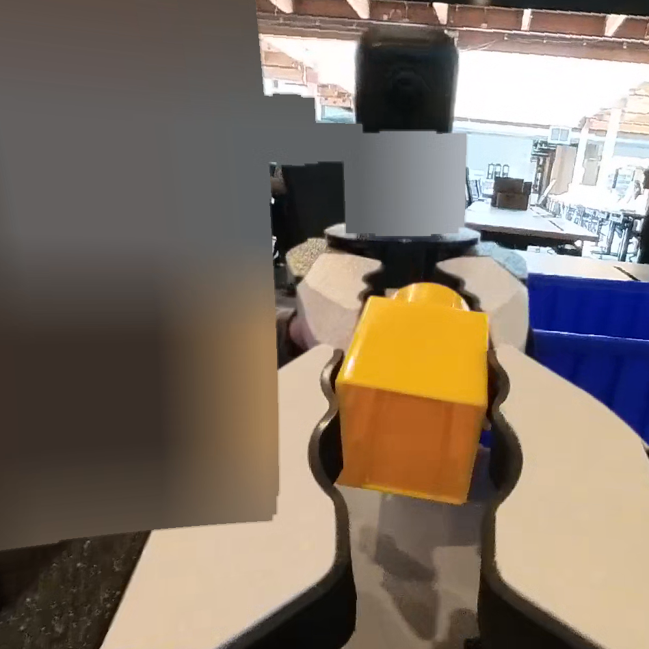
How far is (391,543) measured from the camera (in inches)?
11.94

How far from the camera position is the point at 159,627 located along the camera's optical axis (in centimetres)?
6.5

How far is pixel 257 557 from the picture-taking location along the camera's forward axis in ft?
0.237

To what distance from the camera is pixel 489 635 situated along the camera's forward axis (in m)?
0.067

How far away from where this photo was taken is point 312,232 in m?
1.553

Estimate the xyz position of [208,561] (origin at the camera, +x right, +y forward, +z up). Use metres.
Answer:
(-0.014, 0.073, -0.032)

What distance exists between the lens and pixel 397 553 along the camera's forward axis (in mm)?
293

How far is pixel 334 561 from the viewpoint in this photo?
7.0cm

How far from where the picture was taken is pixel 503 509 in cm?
7.4

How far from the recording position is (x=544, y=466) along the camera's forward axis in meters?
0.081
